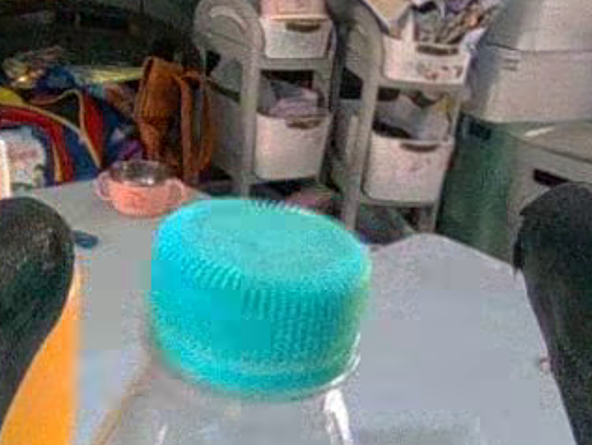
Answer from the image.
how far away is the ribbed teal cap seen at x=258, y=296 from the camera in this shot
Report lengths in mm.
It's about 88 millimetres away.
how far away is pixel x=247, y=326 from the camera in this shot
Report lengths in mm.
It's about 89 millimetres away.
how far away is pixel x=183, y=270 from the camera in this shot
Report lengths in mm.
It's about 91 millimetres away.
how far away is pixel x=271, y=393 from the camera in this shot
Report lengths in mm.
It's about 95 millimetres away.
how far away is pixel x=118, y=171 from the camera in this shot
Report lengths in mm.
It's about 1264 millimetres away.
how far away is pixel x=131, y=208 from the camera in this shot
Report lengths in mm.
It's about 1234 millimetres away.
